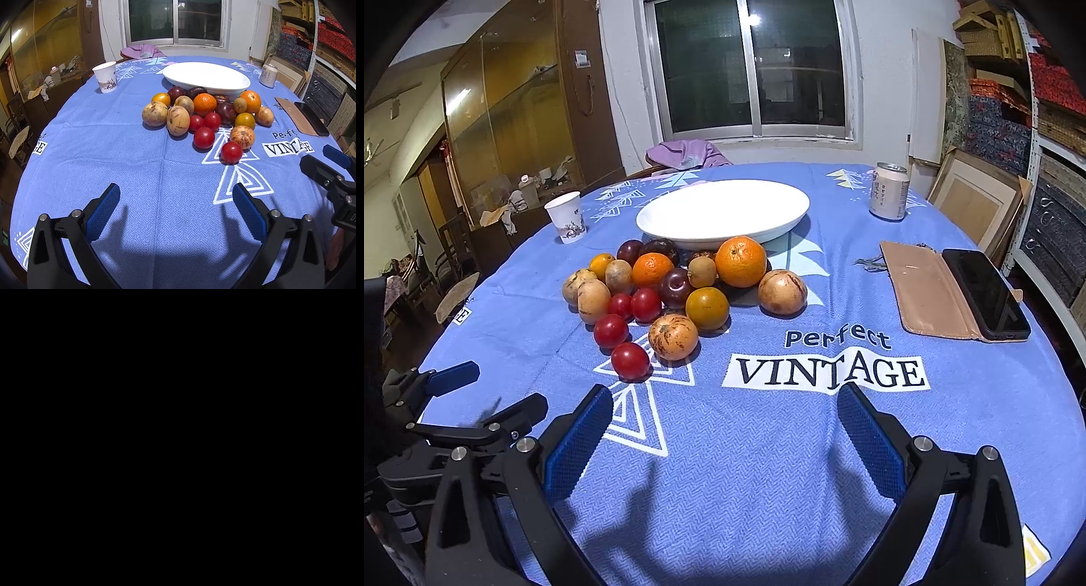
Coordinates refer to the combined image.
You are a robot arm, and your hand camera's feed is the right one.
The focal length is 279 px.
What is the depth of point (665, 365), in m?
0.22
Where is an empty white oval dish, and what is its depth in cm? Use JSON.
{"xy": [725, 210], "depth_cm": 44.1}
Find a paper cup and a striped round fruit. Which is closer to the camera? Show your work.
Paper cup: at (567, 218), depth: about 42.5 cm
Striped round fruit: at (673, 337), depth: about 20.5 cm
Depths: 20.5 < 42.5
Closer to the camera: striped round fruit
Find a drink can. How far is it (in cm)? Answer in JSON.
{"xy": [889, 191], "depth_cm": 35.8}
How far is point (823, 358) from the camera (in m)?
0.21
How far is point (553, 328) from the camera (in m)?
0.27
